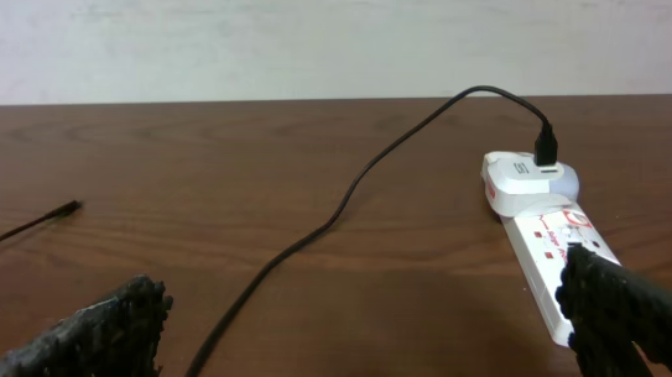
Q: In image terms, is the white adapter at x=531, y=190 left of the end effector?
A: No.
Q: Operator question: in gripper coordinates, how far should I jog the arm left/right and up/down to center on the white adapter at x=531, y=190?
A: Right by 14.4 centimetres and down by 8.6 centimetres.
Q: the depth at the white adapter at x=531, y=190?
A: ~31.3 centimetres.
